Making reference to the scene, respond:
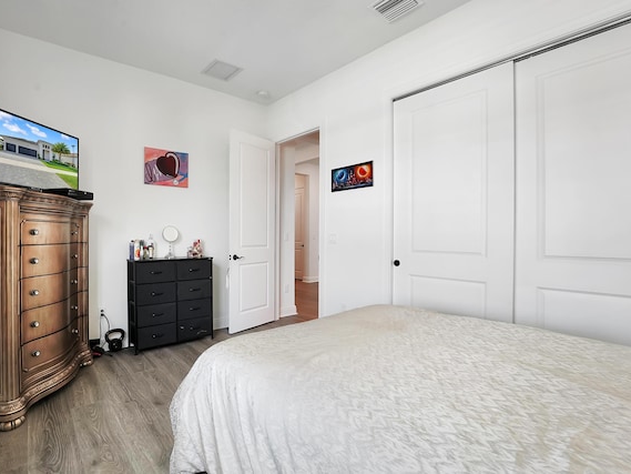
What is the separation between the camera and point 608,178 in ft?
6.17

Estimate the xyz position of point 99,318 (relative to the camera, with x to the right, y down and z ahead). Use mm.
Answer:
(-2149, 803, 3090)

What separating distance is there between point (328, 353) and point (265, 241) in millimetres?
2890

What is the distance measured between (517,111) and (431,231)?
0.99m

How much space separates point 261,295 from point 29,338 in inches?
89.7

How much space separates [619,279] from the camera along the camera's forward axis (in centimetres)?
185

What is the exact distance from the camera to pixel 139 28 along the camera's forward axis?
263 cm

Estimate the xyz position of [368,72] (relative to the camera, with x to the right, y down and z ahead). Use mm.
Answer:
(502, -1566, 3073)

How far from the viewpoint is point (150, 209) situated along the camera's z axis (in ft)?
11.2

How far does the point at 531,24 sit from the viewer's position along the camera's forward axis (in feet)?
6.95

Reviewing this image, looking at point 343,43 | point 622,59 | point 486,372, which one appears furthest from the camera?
point 343,43

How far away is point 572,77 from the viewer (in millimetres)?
1998

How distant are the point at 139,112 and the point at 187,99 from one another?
0.59m

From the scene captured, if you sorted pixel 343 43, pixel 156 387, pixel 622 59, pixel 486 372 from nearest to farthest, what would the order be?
pixel 486 372 → pixel 622 59 → pixel 156 387 → pixel 343 43

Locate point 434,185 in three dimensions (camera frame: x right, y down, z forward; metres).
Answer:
(0.95, -0.41, 2.61)

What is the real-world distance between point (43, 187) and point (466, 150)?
3212 millimetres

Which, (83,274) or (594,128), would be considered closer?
(594,128)

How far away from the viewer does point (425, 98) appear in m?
2.67

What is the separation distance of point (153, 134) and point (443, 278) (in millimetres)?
3247

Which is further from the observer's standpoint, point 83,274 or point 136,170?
point 136,170

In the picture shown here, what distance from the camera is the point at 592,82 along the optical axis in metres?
1.93

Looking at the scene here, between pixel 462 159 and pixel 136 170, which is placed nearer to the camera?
pixel 462 159

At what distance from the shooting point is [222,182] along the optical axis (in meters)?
3.98
